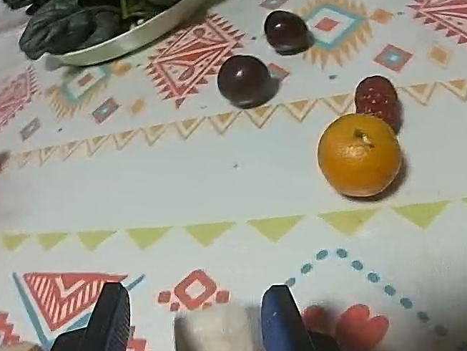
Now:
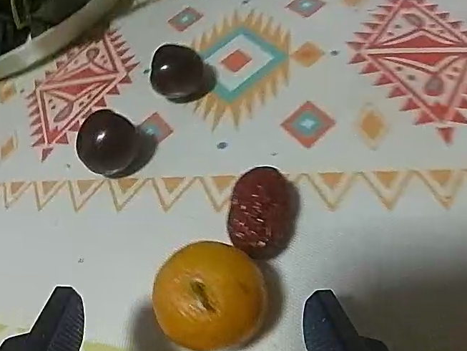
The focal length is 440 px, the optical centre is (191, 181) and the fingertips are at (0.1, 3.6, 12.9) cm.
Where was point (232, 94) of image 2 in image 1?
[330, 45]
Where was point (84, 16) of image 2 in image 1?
[187, 4]
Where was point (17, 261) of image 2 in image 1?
[169, 181]
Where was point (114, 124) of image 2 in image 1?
[250, 63]
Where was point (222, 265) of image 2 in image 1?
[371, 123]
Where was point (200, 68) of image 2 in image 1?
[304, 27]
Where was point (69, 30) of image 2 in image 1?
[174, 16]
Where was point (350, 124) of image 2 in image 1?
[423, 55]
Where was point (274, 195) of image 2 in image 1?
[386, 93]
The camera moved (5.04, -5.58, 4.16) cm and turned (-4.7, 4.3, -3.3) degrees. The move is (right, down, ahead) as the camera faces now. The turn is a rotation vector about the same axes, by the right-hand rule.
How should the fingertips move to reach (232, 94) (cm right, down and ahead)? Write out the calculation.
In image 1: (330, 45)
Lens distortion: too large to triangulate
Estimated depth ≈ 20.0 cm
Right of the camera = (x - centre x) × depth / focal length = (232 - 191) × 20.0 / 440 = 1.9 cm
Down from the camera = (y - centre y) × depth / focal length = (94 - 181) × 20.0 / 440 = -4.0 cm
Offset = (right, down, depth) - fingertips = (1.9, -4.0, 20.0) - (0.1, 3.6, 12.9) = (1.8, -7.6, 7.1) cm
Would the fingertips close on that exact spot? no
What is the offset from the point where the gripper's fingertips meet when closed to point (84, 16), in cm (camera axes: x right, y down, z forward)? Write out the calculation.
In image 1: (187, 4)
Lens distortion: too large to triangulate
Estimated depth ≈ 25.8 cm
Right of the camera ≈ -6.7 cm
Down from the camera ≈ -10.4 cm
Offset = (right, down, depth) - fingertips = (-6.7, -10.4, 25.8) - (0.1, 3.6, 12.9) = (-6.8, -14.0, 12.9) cm
Would the fingertips close on that exact spot? no
